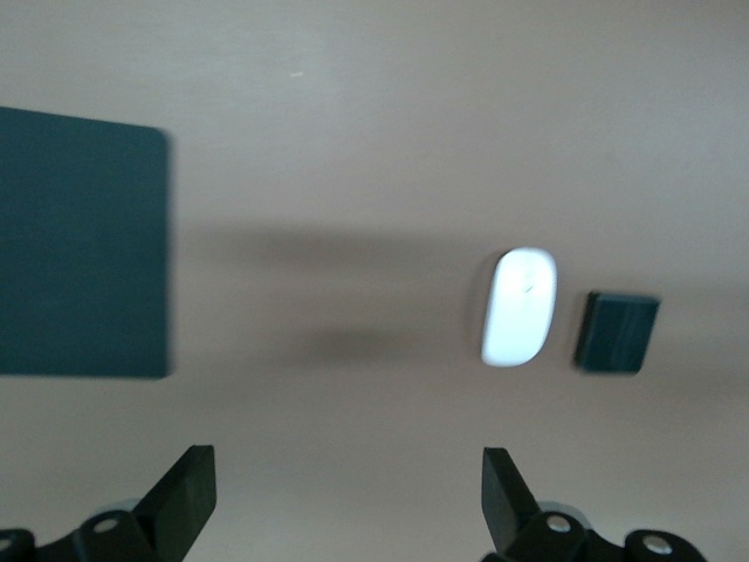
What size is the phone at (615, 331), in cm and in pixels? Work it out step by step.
True span ≈ 8.6 cm
Opposite edges: (606, 373), (625, 293)
Span in the image = √((625 - 606)² + (373 - 293)²) = 82 px
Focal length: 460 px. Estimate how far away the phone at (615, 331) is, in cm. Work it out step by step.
Distance = focal length · true span / span in the image = 460 · 8.6 / 82 = 48.2 cm
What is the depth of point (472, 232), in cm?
40.8
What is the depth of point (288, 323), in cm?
40.1
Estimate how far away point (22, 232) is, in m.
0.342
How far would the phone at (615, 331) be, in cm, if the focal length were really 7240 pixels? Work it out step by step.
Distance = focal length · true span / span in the image = 7240 · 8.6 / 82 = 759.3 cm
